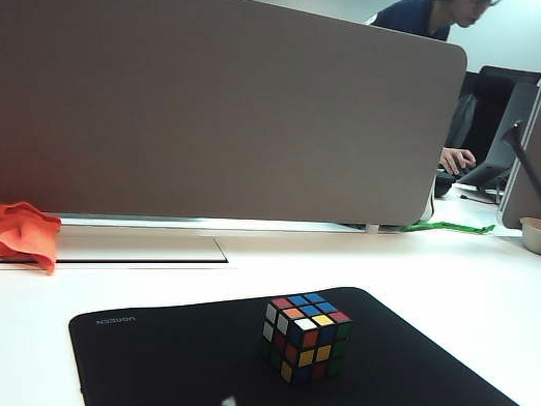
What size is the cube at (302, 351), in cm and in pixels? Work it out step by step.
True size ~ 9.0 cm
Edge pixels: (297, 384), (312, 294)
Size in pixels = sqrt((312 - 297)**2 + (384 - 294)**2) = 91 px
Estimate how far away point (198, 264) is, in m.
0.630
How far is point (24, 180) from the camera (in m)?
0.646
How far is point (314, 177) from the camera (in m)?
0.791
